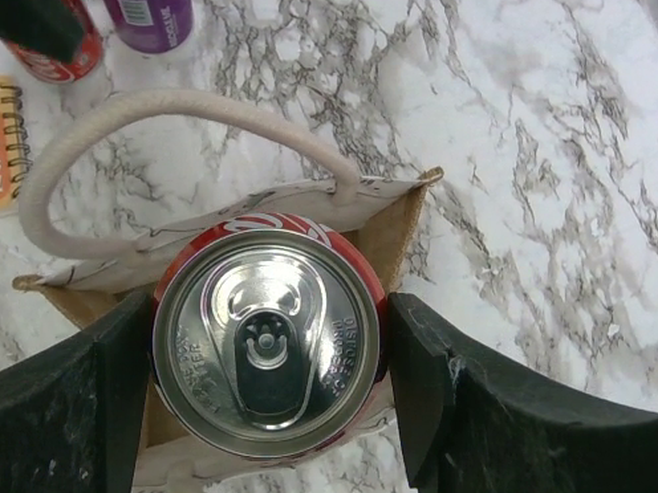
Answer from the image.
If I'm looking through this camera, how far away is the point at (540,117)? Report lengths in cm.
46.3 centimeters
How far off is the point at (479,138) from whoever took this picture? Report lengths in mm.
451 millimeters
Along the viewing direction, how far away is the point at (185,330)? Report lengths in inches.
4.8 inches
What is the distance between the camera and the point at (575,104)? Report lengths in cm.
47.1 centimeters
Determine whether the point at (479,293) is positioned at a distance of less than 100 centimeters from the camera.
yes
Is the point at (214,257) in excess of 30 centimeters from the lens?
no
